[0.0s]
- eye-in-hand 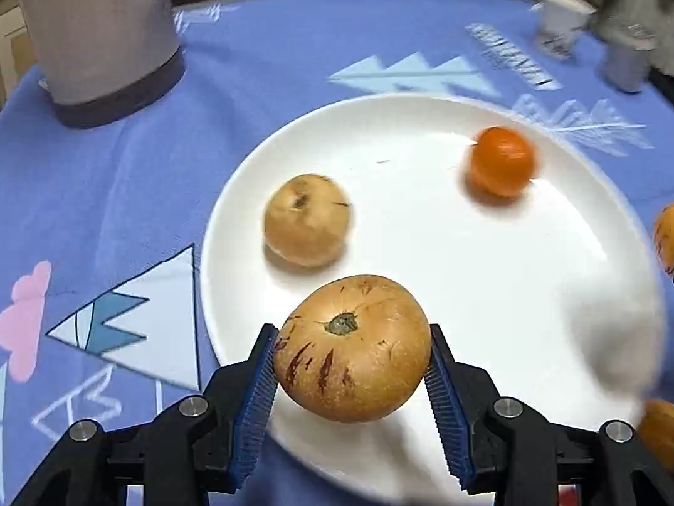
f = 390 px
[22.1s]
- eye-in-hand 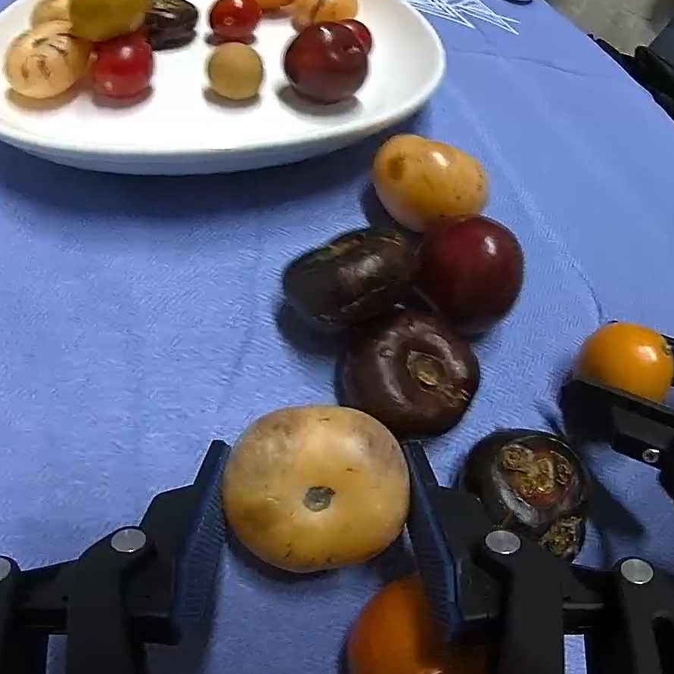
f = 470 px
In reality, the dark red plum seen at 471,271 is four centimetres wide.
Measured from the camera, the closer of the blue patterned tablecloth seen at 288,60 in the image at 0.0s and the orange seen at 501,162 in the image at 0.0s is the orange.
